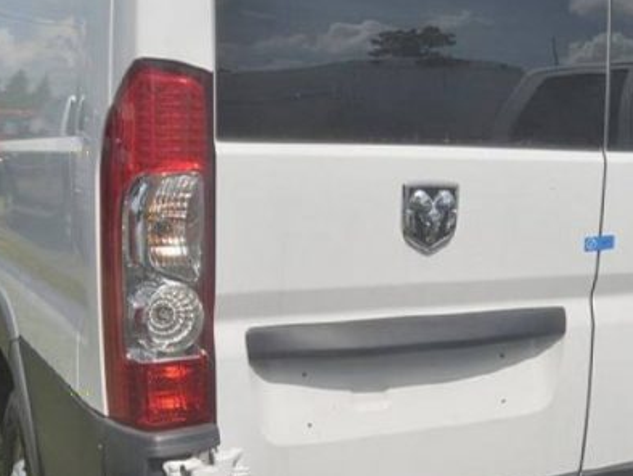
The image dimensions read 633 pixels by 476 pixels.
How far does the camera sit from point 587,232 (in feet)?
8.24

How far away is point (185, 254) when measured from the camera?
6.86 ft

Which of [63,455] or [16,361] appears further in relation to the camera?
[16,361]

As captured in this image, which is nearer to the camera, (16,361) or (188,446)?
(188,446)

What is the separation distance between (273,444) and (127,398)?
1.09ft

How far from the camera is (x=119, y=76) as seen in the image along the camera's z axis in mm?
2094

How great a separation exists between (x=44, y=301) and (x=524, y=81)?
4.49ft

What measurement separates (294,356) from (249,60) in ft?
2.08

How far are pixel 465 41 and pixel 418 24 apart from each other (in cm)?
12

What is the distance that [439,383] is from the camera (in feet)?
7.86

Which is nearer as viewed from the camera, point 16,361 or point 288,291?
point 288,291

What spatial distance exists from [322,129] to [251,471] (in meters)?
0.76

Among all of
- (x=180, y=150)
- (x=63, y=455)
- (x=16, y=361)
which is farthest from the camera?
(x=16, y=361)

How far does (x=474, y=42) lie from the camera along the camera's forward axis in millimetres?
2382

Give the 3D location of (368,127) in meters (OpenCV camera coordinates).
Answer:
(0.12, -0.24, 2.25)

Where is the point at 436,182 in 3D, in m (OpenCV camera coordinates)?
(0.27, -0.13, 2.30)

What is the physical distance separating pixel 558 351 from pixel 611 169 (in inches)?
18.9

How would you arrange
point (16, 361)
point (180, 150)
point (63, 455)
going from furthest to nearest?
point (16, 361) → point (63, 455) → point (180, 150)

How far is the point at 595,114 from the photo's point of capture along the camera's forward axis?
251 centimetres

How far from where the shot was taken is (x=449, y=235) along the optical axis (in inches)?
91.5

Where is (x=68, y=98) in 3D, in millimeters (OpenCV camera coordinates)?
(-577, -322, 2440)

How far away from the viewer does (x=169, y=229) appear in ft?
6.83

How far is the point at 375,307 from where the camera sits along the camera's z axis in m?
2.28
